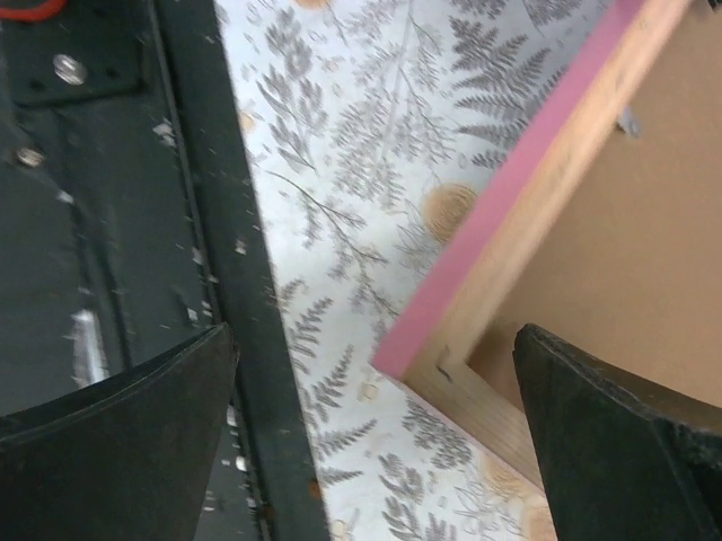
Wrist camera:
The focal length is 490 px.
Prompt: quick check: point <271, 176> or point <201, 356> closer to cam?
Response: point <201, 356>

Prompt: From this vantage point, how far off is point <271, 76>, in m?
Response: roughly 0.302 m

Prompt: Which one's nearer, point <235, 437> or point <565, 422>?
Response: point <565, 422>

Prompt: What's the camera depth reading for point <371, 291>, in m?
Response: roughly 0.283 m

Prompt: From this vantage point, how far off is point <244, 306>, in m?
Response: roughly 0.274 m

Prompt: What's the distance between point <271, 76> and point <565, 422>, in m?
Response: roughly 0.268 m

